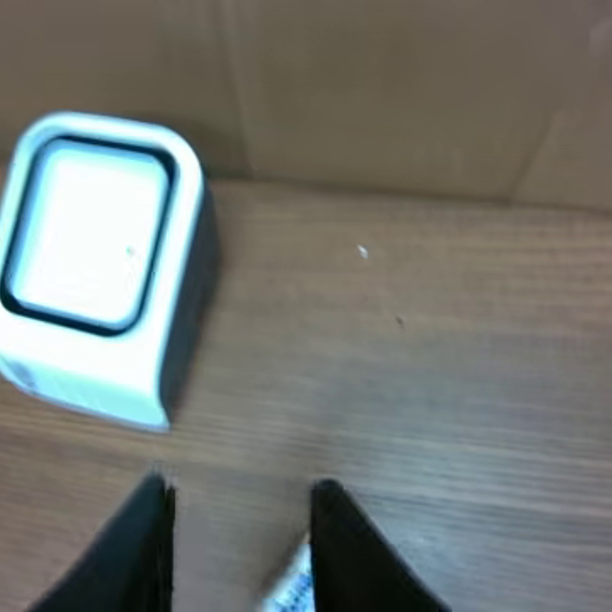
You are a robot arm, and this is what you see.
Looking down the gripper's axis, how far ahead of the tips is the white barcode scanner at (97, 283)?
(a) 14.3 centimetres
(b) 28.9 centimetres
=> a
Does the end effector need a leftward or rightward shift to align with the white barcode scanner at (97, 283)?
(a) left
(b) right
=> a
